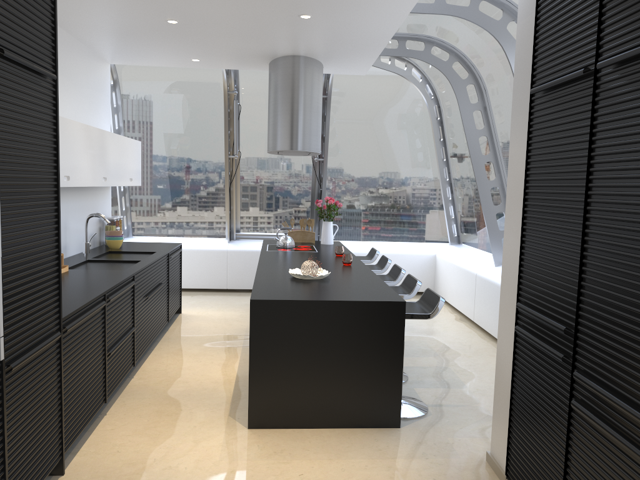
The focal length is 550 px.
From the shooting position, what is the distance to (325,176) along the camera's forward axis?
8173mm

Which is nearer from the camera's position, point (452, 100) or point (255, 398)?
point (255, 398)

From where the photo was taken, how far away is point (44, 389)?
2731 mm

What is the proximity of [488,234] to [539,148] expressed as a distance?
12.5 feet

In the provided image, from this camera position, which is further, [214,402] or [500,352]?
[214,402]

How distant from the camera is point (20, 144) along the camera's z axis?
95.1 inches

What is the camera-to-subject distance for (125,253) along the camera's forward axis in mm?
5665

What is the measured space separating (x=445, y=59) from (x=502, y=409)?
4.66m

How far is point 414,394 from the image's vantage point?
430 centimetres

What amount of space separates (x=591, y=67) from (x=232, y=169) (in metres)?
6.27

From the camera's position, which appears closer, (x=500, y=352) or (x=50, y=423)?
(x=50, y=423)

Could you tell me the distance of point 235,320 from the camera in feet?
21.1

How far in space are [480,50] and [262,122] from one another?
10.8 ft

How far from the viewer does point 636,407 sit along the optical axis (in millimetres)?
1911

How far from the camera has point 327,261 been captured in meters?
5.37

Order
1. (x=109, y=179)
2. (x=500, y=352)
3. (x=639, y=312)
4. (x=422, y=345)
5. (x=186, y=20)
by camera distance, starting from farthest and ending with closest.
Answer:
(x=422, y=345) → (x=109, y=179) → (x=186, y=20) → (x=500, y=352) → (x=639, y=312)

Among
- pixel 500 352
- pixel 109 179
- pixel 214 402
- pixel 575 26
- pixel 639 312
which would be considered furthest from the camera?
pixel 109 179

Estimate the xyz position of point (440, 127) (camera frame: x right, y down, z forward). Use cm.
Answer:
(173, -162, 797)

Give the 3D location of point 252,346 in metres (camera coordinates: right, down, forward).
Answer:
(-0.43, 0.68, 3.55)

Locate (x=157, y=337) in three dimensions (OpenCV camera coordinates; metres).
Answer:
(-1.65, 0.99, 5.65)

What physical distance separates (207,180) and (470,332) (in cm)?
429

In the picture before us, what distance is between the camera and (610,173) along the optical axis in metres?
2.10

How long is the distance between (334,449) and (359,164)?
5.38m
